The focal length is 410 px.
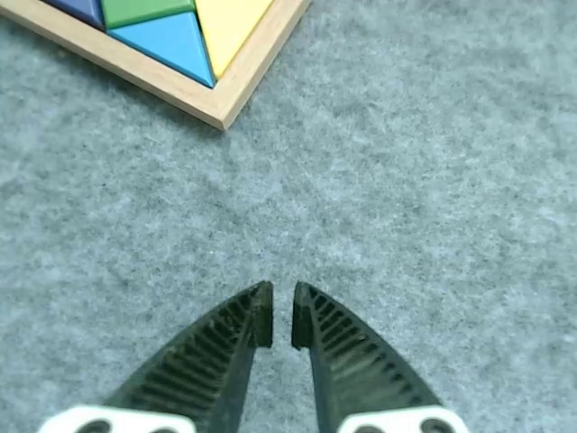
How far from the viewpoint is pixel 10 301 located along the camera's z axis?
0.456ft

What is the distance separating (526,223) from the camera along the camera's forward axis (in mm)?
152

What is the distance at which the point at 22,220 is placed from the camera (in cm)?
14.6

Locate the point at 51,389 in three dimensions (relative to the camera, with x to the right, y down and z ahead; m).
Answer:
(-0.081, 0.056, 0.133)

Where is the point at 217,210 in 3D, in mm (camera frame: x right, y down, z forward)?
(-30, -2, 149)

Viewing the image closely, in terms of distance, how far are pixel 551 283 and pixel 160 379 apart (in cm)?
13.5

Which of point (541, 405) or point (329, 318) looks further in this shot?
point (541, 405)

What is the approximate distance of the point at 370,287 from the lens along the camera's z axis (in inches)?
5.69

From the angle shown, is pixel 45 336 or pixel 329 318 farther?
pixel 45 336

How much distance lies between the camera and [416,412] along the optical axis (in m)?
0.07

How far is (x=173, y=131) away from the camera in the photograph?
157 millimetres

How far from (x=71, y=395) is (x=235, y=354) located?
0.249 feet

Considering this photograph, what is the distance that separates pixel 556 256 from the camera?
0.489 feet

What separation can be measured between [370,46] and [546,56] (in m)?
0.07

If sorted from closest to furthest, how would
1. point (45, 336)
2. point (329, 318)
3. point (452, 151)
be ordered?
1. point (329, 318)
2. point (45, 336)
3. point (452, 151)

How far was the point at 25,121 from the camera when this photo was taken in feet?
0.51

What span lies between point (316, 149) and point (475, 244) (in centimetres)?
6.8

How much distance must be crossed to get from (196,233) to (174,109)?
0.05 metres

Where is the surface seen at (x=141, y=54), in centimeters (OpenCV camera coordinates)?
(-5.9, -6.1, 15.3)

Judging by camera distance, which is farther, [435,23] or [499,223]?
[435,23]

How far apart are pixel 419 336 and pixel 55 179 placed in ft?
0.47

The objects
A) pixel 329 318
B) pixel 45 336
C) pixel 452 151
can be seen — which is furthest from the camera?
pixel 452 151

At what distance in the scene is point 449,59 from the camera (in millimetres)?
168
